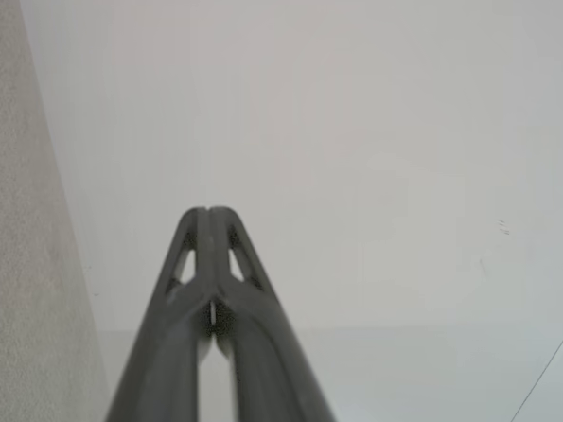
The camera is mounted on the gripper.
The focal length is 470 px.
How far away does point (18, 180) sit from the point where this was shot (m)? 0.291
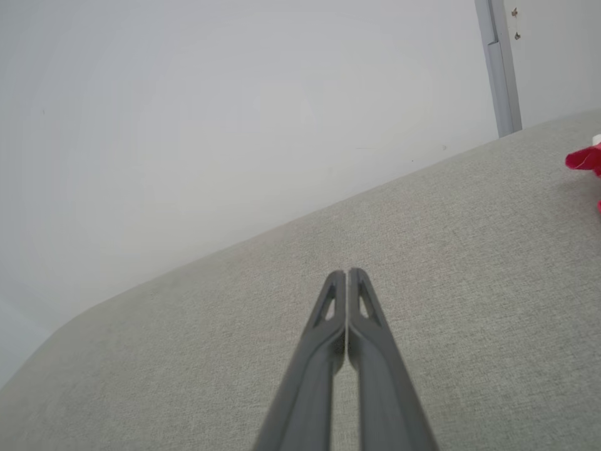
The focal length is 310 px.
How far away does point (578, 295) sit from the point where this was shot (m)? 0.169
